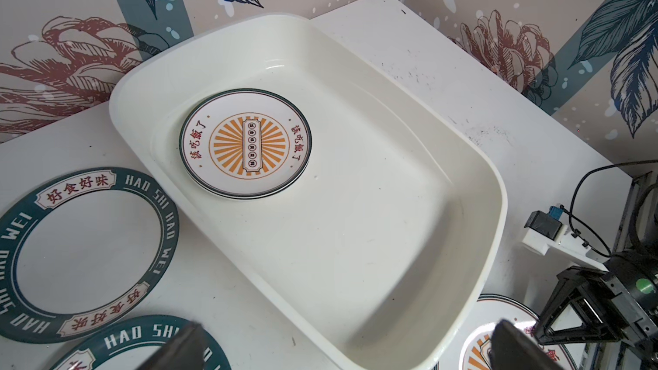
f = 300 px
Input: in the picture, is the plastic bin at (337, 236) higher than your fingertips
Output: Yes.
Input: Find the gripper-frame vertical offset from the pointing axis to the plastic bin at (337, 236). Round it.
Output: Down by 0.17m.
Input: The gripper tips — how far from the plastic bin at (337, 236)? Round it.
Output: Approximately 0.31m.
